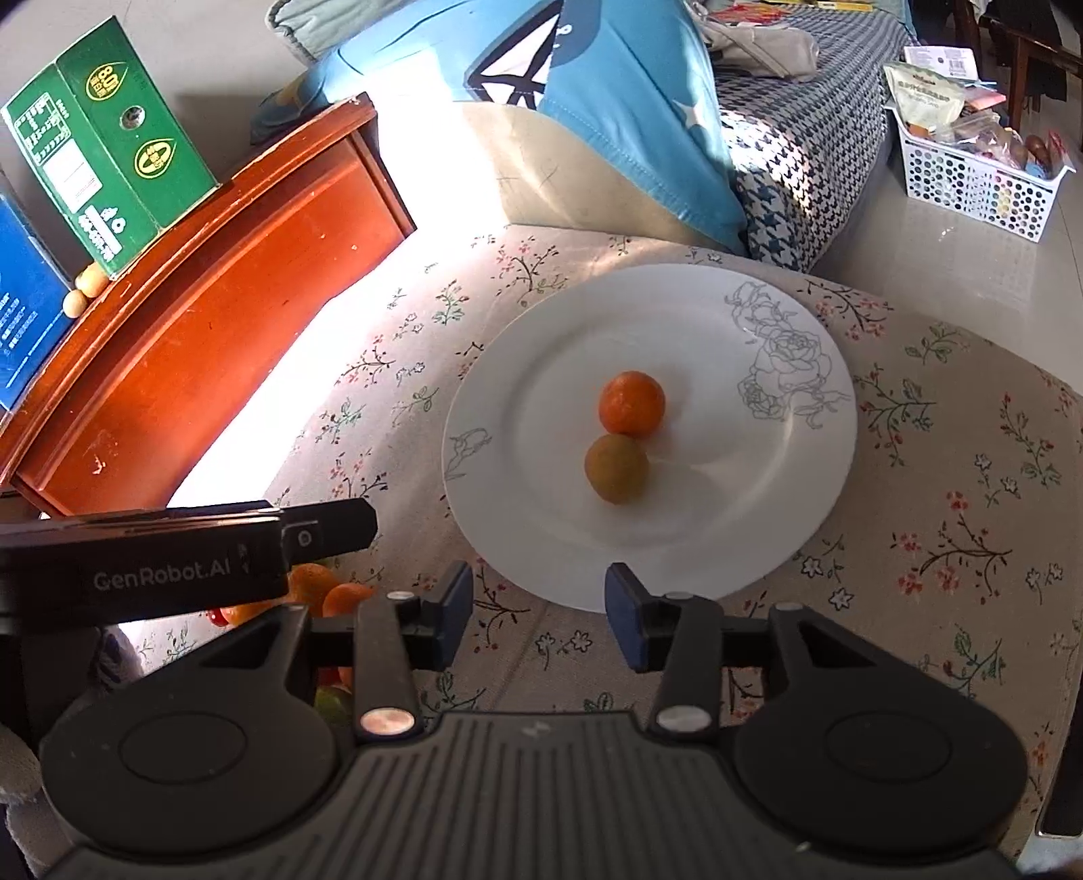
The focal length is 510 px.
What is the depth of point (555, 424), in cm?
25.8
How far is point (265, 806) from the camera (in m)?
0.04
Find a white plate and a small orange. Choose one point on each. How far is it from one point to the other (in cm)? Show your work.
White plate: at (750, 453), depth: about 20.8 cm
Small orange: at (633, 401), depth: about 21.7 cm
Offset across the image: about 5.7 cm
Depth offset = 21.7 - 20.8 = 0.9 cm
Straight-line distance = sqrt(offset across the image^2 + depth offset^2) = sqrt(5.7^2 + 0.9^2) = 5.8 cm
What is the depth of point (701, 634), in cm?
7.9
